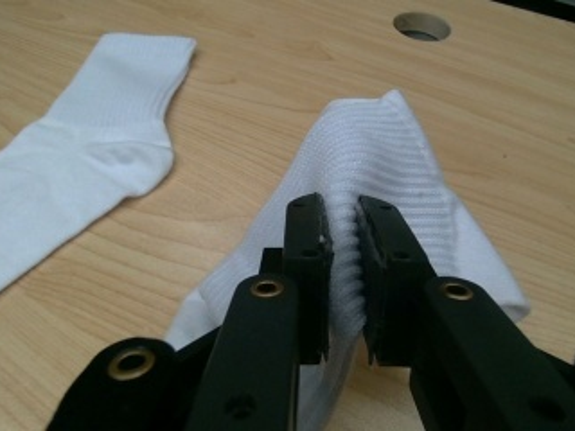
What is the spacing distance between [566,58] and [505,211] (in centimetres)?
19.0

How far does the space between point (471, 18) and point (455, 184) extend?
210 mm

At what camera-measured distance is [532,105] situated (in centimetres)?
26.6

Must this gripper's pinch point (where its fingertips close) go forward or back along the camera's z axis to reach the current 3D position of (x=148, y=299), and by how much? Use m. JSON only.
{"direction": "forward", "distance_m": 0.065}

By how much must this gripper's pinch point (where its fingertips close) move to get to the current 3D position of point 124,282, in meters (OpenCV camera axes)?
(-0.089, 0.024, 0.070)

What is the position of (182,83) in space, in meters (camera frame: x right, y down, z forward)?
(-0.072, -0.091, 0.273)

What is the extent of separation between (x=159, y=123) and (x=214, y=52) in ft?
0.310

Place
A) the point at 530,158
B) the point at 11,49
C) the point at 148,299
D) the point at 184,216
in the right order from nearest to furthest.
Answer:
the point at 148,299 < the point at 184,216 < the point at 530,158 < the point at 11,49

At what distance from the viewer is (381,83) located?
0.910 feet

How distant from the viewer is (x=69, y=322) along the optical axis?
17.1cm

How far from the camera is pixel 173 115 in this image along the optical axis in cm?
25.2

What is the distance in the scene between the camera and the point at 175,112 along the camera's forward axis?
25.5 cm

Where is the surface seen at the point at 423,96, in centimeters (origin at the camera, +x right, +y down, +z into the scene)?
(9.5, -8.4, 26.9)

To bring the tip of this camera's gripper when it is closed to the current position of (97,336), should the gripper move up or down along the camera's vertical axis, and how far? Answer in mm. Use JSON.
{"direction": "down", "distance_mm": 44}

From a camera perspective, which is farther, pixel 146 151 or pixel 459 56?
pixel 459 56

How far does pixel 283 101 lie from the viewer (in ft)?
0.864

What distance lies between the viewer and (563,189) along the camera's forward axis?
0.715ft

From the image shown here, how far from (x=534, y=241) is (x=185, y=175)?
0.191 meters

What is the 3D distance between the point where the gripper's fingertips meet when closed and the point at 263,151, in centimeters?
13.3

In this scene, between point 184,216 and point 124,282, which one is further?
point 184,216

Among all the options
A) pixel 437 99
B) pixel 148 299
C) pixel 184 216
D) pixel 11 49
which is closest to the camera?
pixel 148 299

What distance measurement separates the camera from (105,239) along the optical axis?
7.71 inches

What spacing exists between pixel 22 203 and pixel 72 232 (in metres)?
0.033

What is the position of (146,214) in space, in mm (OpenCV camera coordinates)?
(-73, 0, 205)

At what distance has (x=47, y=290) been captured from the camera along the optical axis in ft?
0.589

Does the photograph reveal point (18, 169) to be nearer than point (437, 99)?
Yes
